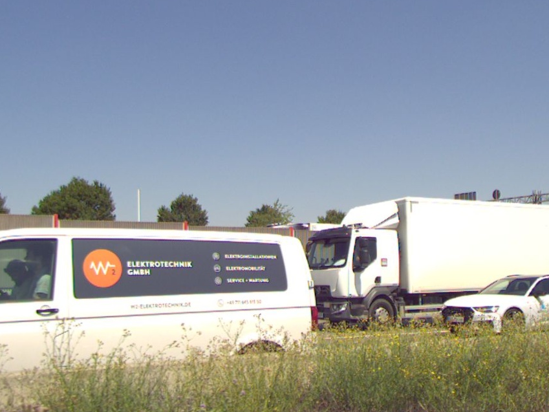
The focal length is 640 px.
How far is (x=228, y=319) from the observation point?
680 cm

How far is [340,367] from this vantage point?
3814 millimetres

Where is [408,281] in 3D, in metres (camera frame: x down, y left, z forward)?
(2.02, -3.76, 17.66)

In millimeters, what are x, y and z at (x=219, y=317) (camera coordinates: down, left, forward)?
(1148, 582, 6751)

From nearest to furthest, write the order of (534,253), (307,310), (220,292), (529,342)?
(529,342), (220,292), (307,310), (534,253)

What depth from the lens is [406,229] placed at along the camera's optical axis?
58.5 ft

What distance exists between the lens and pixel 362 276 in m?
7.81

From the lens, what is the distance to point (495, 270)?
1900cm

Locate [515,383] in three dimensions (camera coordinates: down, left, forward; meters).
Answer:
(1.04, -1.46, 3.75)

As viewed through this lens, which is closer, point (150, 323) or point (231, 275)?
point (150, 323)

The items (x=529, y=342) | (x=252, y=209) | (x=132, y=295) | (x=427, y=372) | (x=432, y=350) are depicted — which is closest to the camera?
(x=427, y=372)

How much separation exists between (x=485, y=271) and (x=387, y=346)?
52.4ft

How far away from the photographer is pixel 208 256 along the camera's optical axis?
271 inches

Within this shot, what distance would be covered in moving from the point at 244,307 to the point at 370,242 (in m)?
11.0

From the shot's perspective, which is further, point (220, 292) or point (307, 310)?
point (307, 310)

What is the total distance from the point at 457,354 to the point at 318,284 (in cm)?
334

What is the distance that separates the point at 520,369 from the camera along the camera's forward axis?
3.95 meters

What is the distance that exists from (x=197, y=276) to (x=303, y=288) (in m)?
1.32

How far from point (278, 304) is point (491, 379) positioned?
11.2 feet

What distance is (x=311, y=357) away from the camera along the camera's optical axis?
12.1ft

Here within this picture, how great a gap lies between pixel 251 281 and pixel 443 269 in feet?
39.7

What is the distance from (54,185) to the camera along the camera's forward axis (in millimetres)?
77475

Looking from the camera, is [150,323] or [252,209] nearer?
[150,323]
